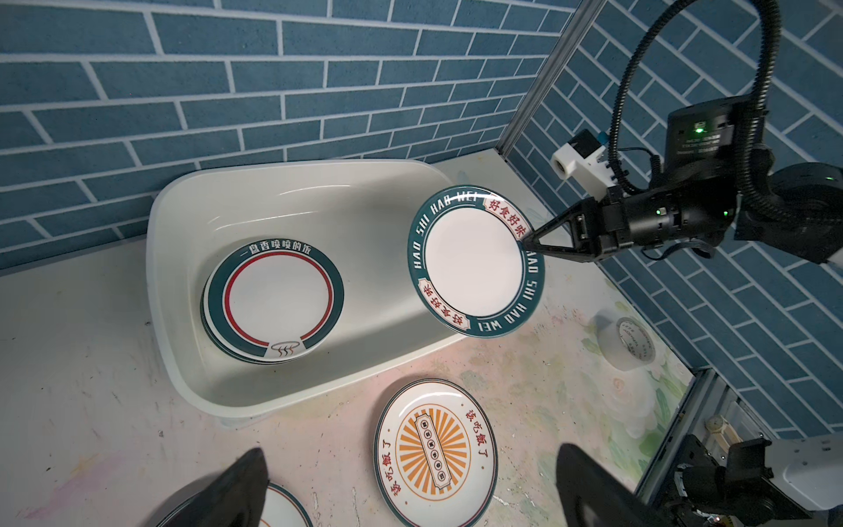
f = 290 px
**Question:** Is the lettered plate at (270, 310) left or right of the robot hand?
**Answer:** Left, that's it.

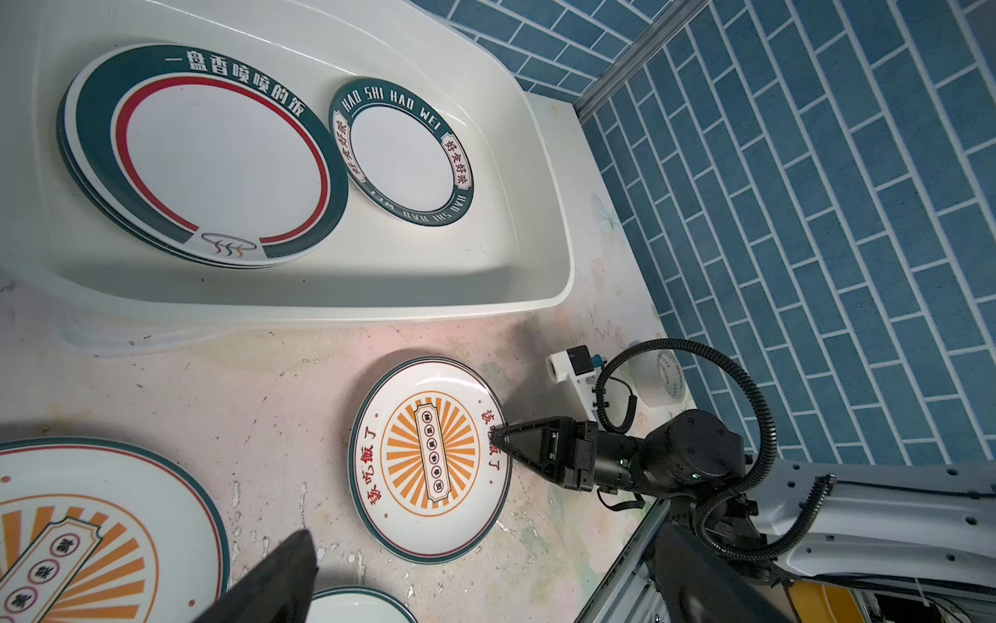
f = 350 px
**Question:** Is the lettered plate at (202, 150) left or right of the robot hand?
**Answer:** Left, that's it.

